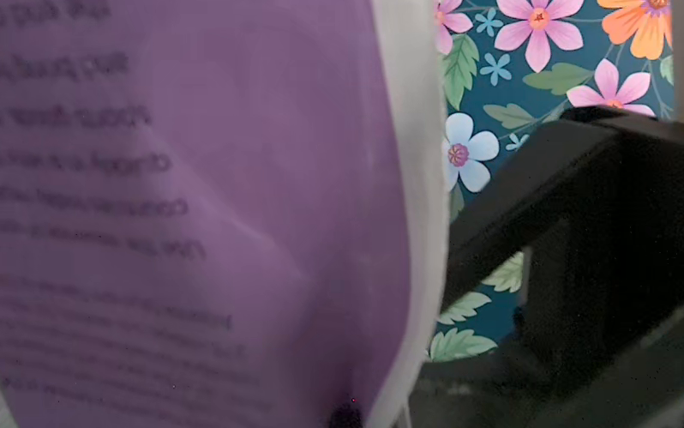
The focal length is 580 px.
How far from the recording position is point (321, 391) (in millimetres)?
98

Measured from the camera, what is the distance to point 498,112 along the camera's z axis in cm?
61.7

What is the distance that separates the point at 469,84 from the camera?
61.0cm

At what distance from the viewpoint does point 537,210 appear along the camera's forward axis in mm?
111

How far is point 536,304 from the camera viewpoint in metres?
0.127

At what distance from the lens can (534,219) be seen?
112mm

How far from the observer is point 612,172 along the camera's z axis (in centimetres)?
11.5
